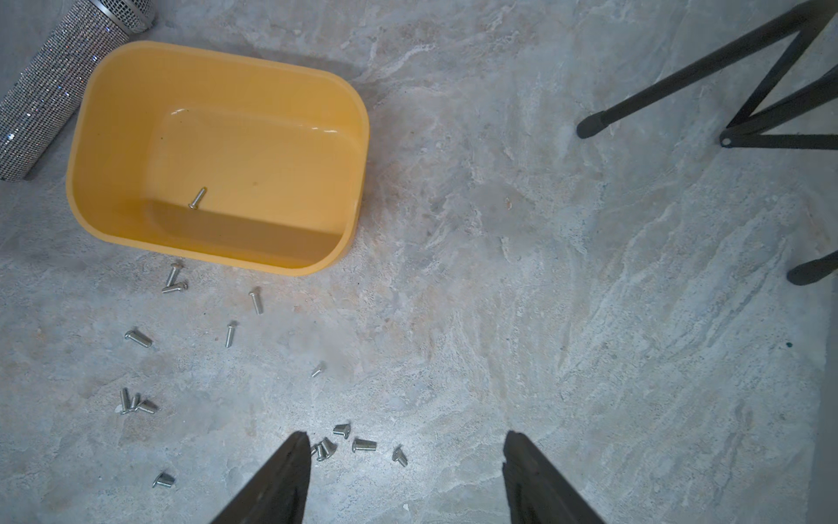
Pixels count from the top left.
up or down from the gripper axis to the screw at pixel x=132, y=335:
down
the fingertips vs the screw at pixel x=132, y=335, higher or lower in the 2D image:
lower
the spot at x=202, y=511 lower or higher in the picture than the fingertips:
lower
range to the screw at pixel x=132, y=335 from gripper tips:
35.1 centimeters
